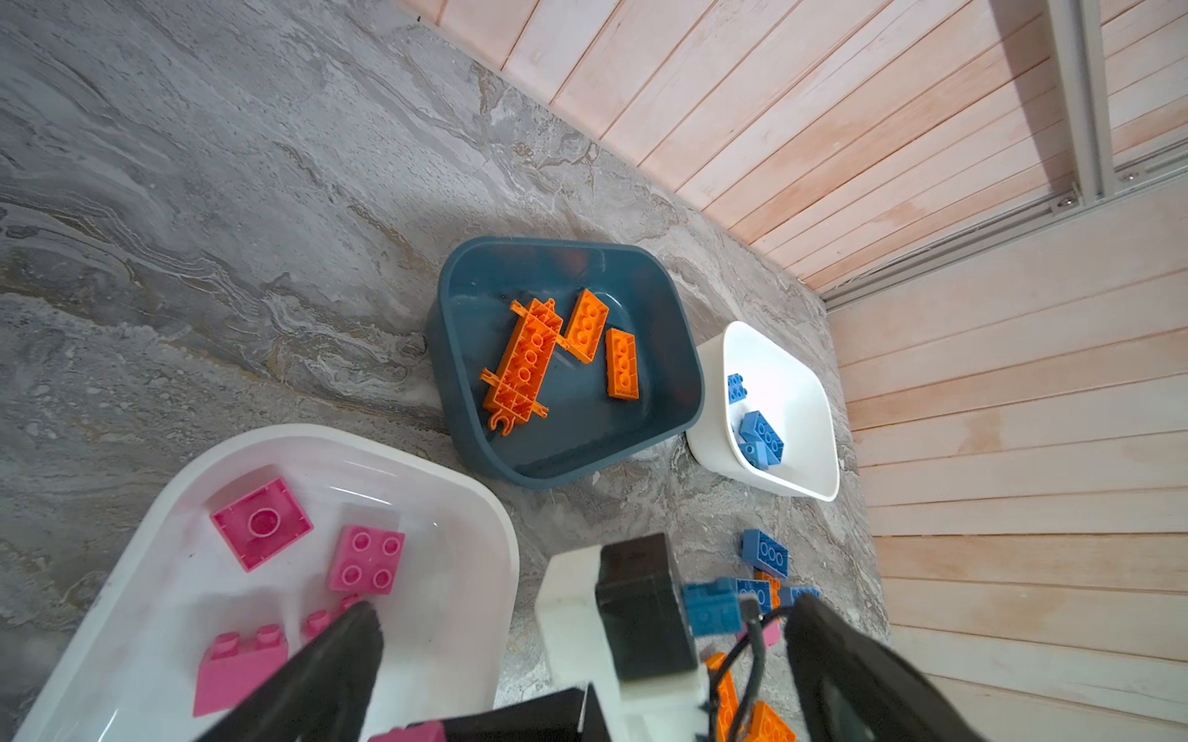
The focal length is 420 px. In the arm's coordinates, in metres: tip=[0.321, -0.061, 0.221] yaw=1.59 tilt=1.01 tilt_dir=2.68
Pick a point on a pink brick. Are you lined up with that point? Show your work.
Pink brick: pixel (262, 521)
Where the gripper would land, going straight down: (379, 588)
Error right in the picture ≈ -0.060 m
Error up in the picture ≈ 0.031 m
Picture right, in the arm's axes = (cos(yaw), sin(yaw)) = (cos(1.59), sin(1.59)) = (-0.019, 1.000)
Picture up, in the arm's axes = (-sin(yaw), cos(yaw)) = (-1.000, -0.019)
Move = error right × picture right + error up × picture up = -0.060 × (-0.019, 1.000) + 0.031 × (-1.000, -0.019) = (-0.030, -0.061) m
Goal = tip + move = (0.321, -0.061) + (-0.030, -0.061) = (0.291, -0.122) m
Distance to move = √((-0.030)² + (-0.061)²) = 0.068 m
Lined up (within 0.02 m)? 0.068 ≥ 0.02, so no
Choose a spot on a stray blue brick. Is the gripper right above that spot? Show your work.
Stray blue brick: pixel (765, 552)
Where the gripper would land, going straight down: (379, 588)
Error right in the picture ≈ 0.405 m
Error up in the picture ≈ 0.019 m
Picture right, in the arm's axes = (cos(yaw), sin(yaw)) = (cos(1.59), sin(1.59)) = (-0.019, 1.000)
Picture up, in the arm's axes = (-sin(yaw), cos(yaw)) = (-1.000, -0.019)
Move = error right × picture right + error up × picture up = 0.405 × (-0.019, 1.000) + 0.019 × (-1.000, -0.019) = (-0.027, 0.405) m
Goal = tip + move = (0.321, -0.061) + (-0.027, 0.405) = (0.294, 0.344) m
Distance to move = √((-0.027)² + 0.405²) = 0.406 m
Lined up (within 0.02 m)? 0.406 ≥ 0.02, so no
